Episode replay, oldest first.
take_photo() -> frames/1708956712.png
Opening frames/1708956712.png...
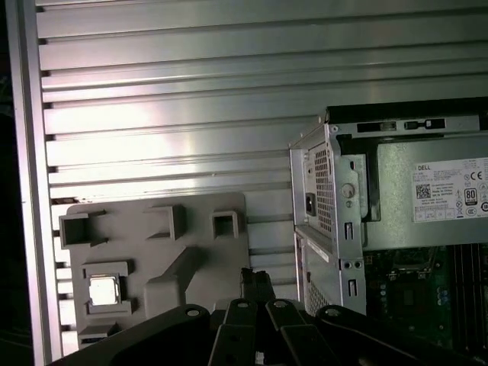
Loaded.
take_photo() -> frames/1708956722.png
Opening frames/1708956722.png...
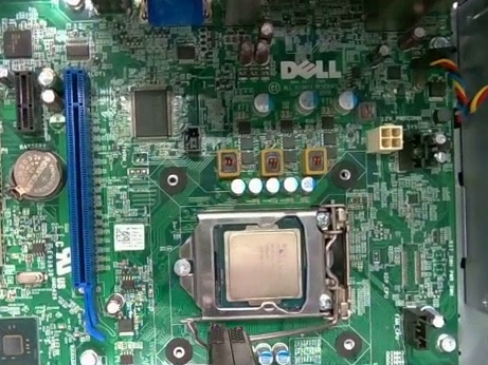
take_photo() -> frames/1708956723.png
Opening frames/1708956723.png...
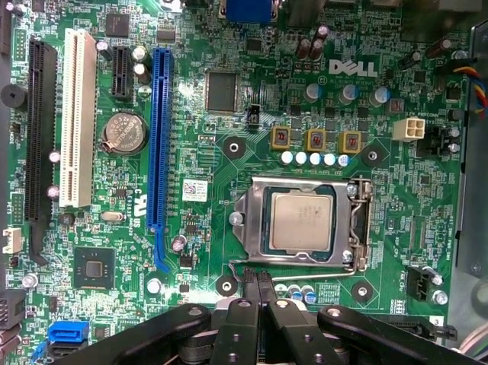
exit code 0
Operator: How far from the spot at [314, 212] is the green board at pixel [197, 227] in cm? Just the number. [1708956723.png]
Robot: 6
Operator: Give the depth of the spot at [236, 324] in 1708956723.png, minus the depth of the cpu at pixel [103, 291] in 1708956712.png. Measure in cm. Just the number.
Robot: -26
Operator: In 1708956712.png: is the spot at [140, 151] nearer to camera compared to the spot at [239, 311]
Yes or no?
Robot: no
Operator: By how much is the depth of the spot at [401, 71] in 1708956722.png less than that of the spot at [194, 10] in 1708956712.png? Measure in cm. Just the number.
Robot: 17
